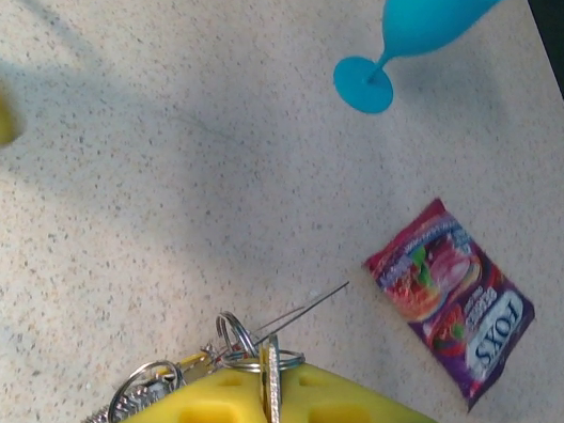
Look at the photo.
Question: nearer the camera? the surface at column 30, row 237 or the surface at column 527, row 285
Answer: The surface at column 30, row 237

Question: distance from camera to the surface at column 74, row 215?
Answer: Approximately 32.4 centimeters

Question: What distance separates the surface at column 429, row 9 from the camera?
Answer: Approximately 33.5 centimeters

